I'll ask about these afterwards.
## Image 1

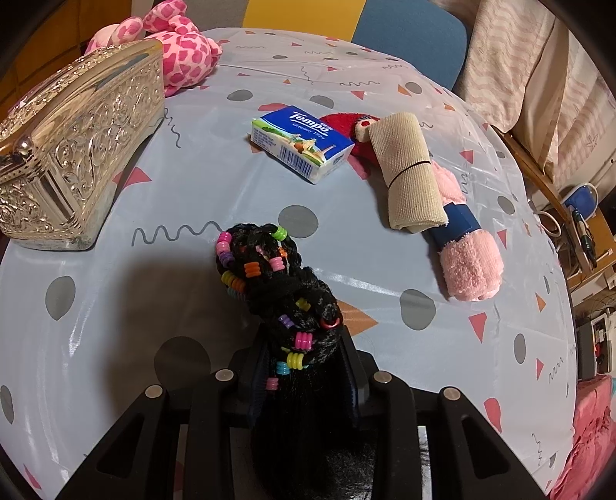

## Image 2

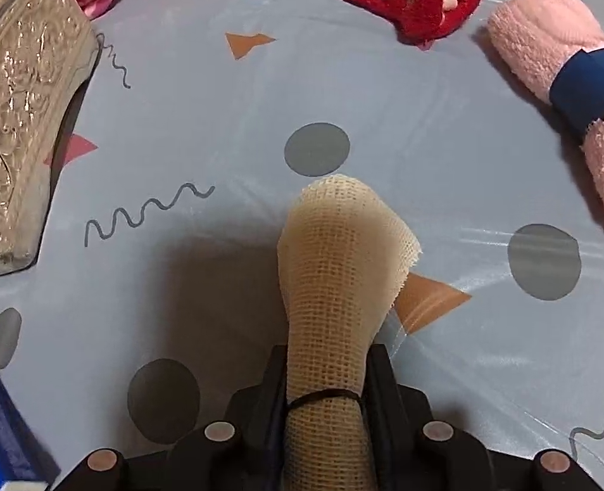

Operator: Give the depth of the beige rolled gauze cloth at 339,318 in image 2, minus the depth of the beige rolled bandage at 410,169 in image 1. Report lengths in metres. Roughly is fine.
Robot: -0.06
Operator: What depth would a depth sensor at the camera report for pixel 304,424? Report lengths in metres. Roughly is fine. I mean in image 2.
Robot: 0.08
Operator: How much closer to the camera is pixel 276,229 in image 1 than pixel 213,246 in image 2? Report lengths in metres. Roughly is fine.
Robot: 0.03
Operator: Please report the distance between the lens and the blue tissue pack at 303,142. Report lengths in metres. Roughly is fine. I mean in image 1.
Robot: 0.16
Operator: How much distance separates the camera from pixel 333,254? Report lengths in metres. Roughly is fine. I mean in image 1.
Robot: 0.15
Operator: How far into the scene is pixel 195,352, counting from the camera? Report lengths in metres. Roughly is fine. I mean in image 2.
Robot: 0.13
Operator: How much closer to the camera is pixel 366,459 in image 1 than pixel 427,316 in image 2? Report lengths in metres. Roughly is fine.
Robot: 0.05
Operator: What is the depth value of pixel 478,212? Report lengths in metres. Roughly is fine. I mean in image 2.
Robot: 0.13
